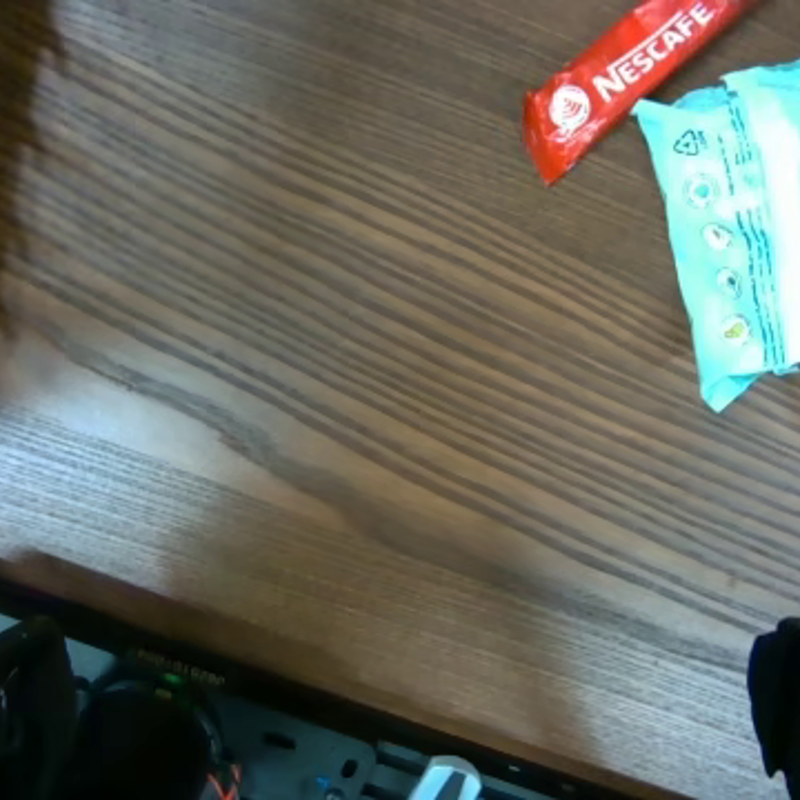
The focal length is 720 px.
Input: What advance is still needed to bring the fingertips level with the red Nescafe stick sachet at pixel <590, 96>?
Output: I'd say 0.217 m.
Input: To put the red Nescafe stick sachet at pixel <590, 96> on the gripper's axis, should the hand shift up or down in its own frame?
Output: Go up.
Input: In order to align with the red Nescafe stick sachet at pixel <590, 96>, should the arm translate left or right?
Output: Easy: right.
